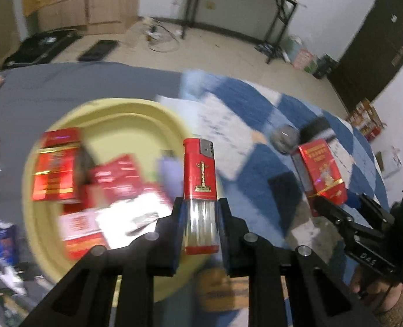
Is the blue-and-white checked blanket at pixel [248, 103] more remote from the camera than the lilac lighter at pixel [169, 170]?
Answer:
yes
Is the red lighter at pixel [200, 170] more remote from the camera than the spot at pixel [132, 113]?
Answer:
no
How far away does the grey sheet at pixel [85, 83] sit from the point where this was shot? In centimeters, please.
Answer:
29.0 centimeters
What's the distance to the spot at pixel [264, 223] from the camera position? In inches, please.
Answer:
10.1 inches
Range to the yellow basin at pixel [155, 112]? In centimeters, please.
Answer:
25.9 centimeters
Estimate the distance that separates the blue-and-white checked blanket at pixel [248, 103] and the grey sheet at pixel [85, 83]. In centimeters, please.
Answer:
34.6 centimeters
